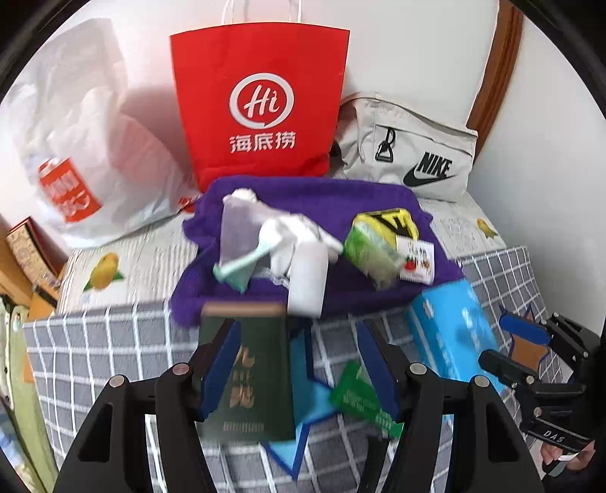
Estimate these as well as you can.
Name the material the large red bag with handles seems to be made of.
Paper
Would you say the point at 302,314 lies more than 30 centimetres from where the camera is?
no
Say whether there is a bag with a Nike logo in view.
Yes, there is.
Compare the depth of the white bottle at 306,280 and the red paper bag at 261,99; which is closer to the camera?
the white bottle
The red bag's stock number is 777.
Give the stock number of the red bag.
777
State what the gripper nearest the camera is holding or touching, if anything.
The gripper doesn't appear to be holding anything.
What's the range from the camera to the dark green box at 253,379? Use centimeters. No need to be exact.
about 16 centimetres
